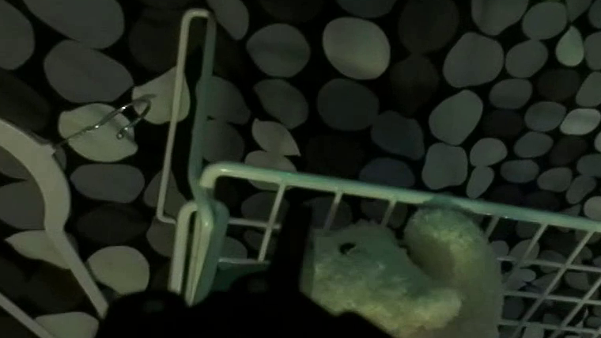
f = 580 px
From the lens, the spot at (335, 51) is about 395 mm away.
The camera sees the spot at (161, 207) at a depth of 504 mm.
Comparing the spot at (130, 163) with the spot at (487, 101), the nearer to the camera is the spot at (487, 101).
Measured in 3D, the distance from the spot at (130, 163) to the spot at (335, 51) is 191 mm.
